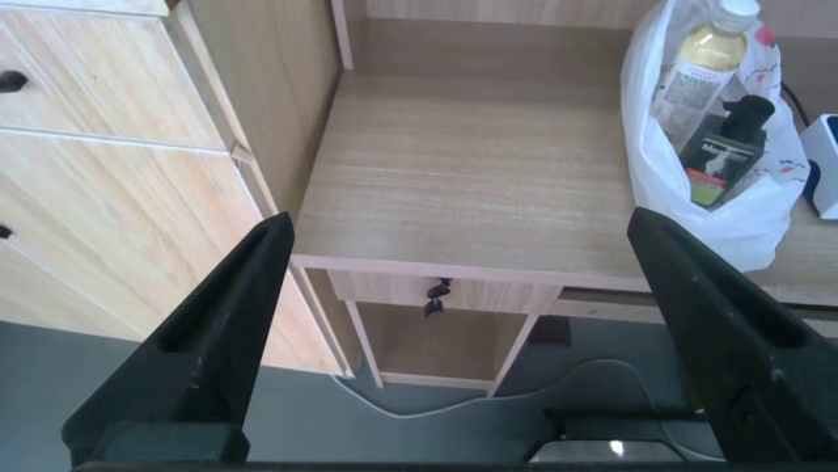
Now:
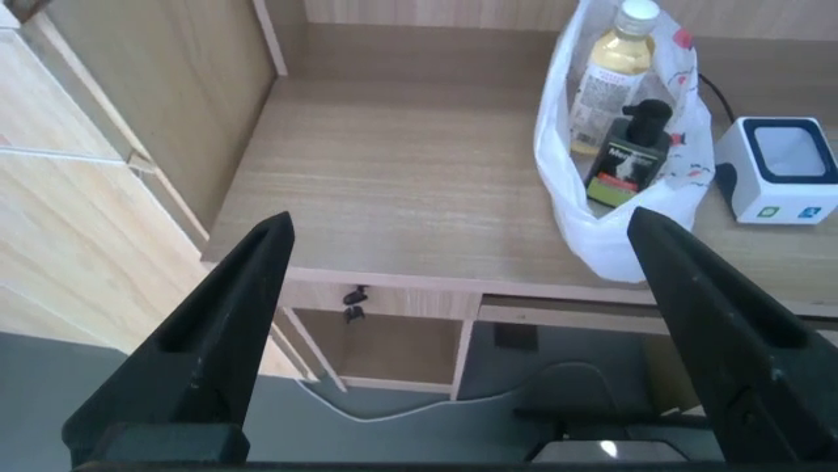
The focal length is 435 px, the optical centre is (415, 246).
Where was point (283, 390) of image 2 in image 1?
[318, 386]
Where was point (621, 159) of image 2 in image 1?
[713, 154]
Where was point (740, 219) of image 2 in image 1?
[823, 215]
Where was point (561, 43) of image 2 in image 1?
[648, 40]
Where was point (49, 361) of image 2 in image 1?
[81, 356]
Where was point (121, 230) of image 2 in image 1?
[201, 222]
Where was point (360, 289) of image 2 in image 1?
[445, 282]
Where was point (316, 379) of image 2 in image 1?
[352, 375]
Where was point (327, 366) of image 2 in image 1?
[372, 362]
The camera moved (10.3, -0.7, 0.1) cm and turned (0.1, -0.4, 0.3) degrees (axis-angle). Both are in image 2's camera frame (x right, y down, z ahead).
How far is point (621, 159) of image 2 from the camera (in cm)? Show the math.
Match in image 1: (713, 154)
Lens distortion: small
Without the rotation = (713, 154) rotated by (-0.1, 0.4, -0.3) degrees = (717, 153)
Parallax in x = 717 - 621 = 96 px
Pixels from centre = 717 - 415 = 302 px
Depth = (focal length * move right - pixels from centre * move ahead) / parallax = (435 * 10.3 - 302 * 0.1) / 96 = (4480.5 - 30.2) / 96 = 4450.3 / 96 = 46.4 cm
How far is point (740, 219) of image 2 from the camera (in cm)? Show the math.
Match in image 1: (823, 215)
Lens distortion: small
Without the rotation = (823, 215) rotated by (-0.1, 0.4, -0.3) degrees = (829, 213)
Parallax in x = 829 - 740 = 89 px
Pixels from centre = 829 - 415 = 414 px
Depth = (focal length * move right - pixels from centre * move ahead) / parallax = (435 * 10.3 - 414 * 0.1) / 89 = (4480.5 - 41.4) / 89 = 4439.1 / 89 = 49.9 cm
